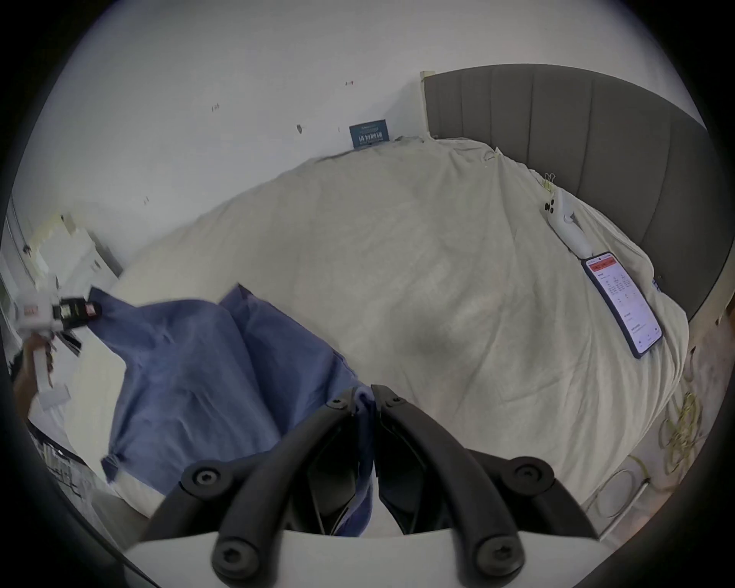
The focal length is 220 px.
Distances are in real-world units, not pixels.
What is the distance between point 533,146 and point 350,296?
1.702 ft

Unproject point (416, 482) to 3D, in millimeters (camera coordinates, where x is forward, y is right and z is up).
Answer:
(56, 17, -65)

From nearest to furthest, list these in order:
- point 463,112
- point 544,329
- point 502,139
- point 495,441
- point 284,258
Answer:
point 495,441 → point 544,329 → point 284,258 → point 502,139 → point 463,112

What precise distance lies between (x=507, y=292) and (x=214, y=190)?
1264 mm

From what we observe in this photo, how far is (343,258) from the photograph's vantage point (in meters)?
0.315

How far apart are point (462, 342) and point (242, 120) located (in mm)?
1169

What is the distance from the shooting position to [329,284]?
28.9 centimetres

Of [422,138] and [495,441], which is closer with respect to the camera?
[495,441]

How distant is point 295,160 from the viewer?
2.886 ft

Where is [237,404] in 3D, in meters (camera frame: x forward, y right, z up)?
(0.161, -0.120, -0.101)

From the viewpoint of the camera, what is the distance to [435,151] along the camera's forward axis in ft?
1.760

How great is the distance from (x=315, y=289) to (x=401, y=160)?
1.568ft

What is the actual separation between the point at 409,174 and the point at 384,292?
0.350m

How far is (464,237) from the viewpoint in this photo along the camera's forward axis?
28.6 cm

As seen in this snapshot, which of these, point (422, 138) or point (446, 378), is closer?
point (446, 378)

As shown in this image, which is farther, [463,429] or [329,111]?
[329,111]

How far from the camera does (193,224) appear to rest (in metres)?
0.755

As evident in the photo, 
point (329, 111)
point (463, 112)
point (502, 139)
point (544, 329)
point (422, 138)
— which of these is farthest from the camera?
point (329, 111)

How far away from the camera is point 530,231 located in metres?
0.266

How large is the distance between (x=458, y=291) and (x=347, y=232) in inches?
8.07

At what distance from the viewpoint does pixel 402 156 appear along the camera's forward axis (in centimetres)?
56.5

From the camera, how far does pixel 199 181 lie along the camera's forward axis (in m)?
0.794

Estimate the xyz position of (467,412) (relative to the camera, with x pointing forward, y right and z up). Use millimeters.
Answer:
(158, 87, -102)
